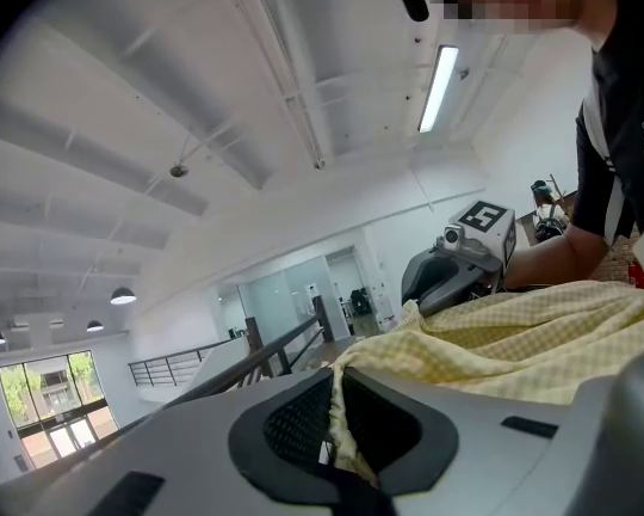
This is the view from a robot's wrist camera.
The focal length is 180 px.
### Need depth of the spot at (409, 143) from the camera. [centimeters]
270.6 centimeters.

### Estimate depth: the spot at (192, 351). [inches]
131.1 inches.

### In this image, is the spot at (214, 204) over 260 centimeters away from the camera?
Yes.

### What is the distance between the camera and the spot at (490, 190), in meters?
2.448 meters.

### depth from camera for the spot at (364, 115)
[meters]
2.262 meters.

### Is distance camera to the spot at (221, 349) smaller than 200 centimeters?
No.

